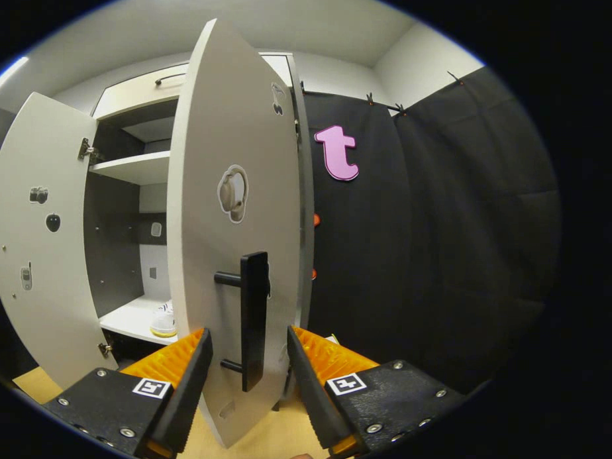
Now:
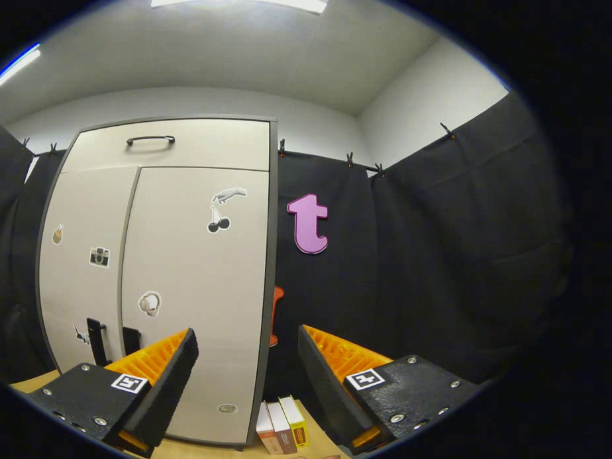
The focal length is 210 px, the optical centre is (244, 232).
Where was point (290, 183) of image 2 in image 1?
[315, 117]
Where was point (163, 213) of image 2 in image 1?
hidden
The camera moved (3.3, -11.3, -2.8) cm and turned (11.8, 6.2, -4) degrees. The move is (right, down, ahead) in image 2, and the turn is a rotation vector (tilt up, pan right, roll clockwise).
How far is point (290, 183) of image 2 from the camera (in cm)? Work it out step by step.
In image 1: (315, 117)
Lens distortion: too large to triangulate
Estimated depth ≈ 72.6 cm
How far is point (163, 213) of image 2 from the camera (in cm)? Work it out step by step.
In image 1: hidden, so can't triangulate
Estimated depth ≈ 31.9 cm
